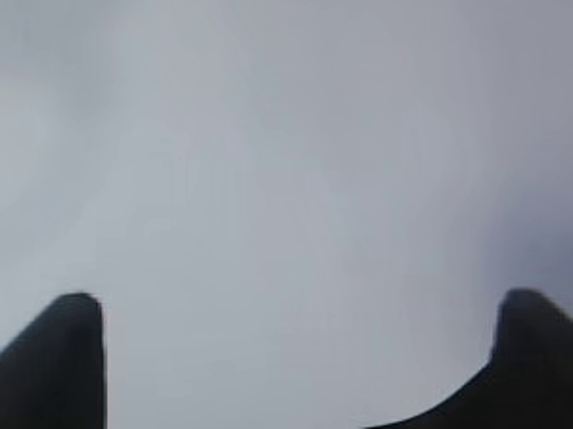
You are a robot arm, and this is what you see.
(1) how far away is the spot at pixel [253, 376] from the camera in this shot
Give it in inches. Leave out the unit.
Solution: 13.0
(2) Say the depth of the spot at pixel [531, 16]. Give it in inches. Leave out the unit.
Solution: 12.4
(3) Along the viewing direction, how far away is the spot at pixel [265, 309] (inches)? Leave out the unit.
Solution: 12.8
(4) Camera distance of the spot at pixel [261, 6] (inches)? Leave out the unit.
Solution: 11.9
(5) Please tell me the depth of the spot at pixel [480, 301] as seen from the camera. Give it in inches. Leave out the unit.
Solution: 13.1
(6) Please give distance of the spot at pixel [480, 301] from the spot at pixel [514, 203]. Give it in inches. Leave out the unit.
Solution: 1.4
